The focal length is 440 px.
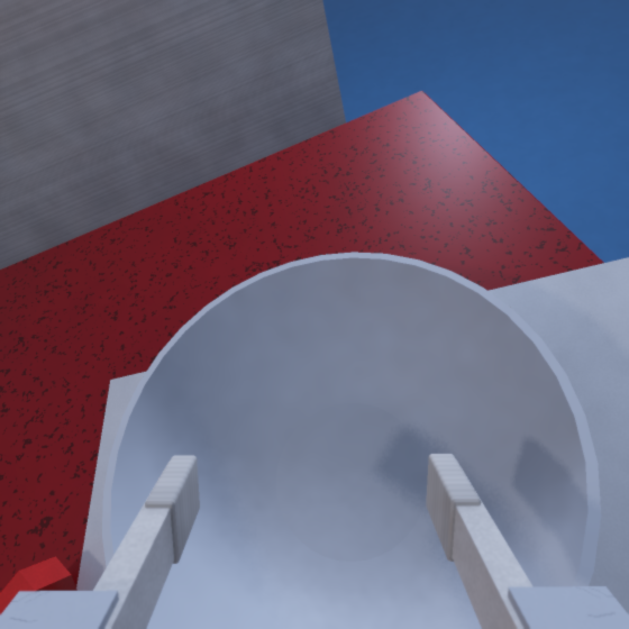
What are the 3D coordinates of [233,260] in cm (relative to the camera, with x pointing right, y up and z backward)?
(-5.1, 3.4, -27.7)

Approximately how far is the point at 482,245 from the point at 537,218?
0.111 ft

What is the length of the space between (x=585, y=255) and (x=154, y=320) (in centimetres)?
23.8

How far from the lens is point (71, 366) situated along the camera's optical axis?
0.259 meters

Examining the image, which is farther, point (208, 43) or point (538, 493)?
point (208, 43)

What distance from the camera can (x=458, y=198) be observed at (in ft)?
0.857

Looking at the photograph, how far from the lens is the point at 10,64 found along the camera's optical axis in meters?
0.459

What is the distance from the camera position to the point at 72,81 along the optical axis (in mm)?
487

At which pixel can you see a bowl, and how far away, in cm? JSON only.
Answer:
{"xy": [347, 447], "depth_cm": 19.0}

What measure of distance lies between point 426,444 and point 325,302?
7.4 centimetres

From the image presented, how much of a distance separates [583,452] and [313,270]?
115mm

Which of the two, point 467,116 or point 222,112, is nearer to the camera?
point 222,112

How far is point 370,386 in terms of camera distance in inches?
7.93

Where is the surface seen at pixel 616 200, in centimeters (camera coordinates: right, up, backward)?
(88.5, 33.5, -129.4)

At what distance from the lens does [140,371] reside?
24.5 centimetres

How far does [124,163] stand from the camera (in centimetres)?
57.4

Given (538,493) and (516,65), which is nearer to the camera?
(538,493)

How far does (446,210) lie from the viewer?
25.8 cm
